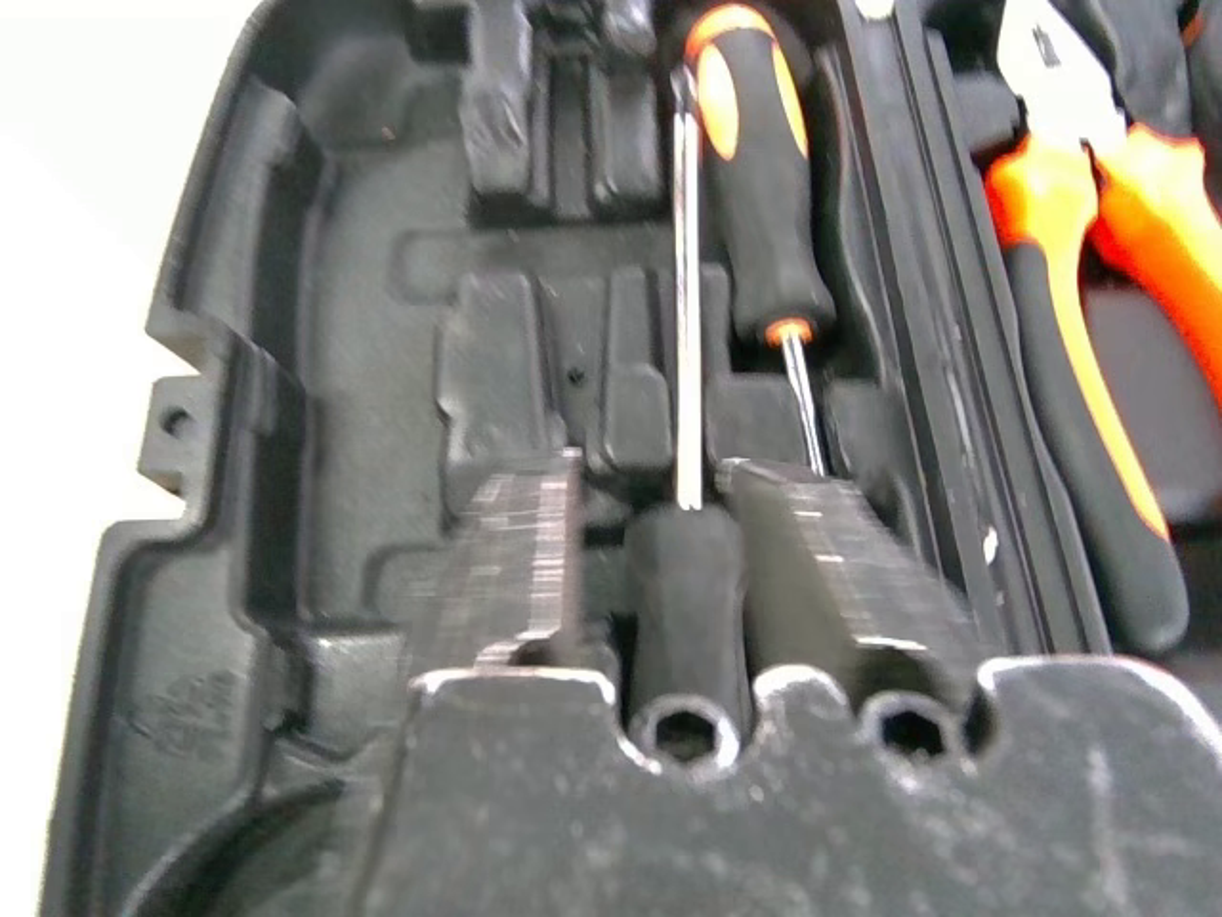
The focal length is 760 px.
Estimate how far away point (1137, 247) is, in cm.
15.1
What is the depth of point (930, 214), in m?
0.148
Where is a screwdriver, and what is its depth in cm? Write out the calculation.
Position in the image: (757, 161)
Edge pixels: (727, 248), (810, 233)
Size in the image = sqrt((810 - 727)^2 + (248 - 233)^2) = 84 px
Physical size ≈ 1.7 cm
Distance from the camera = focal length * physical size / size in the image = 760 * 1.7 / 84 = 15.4 cm
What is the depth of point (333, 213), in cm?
17.6
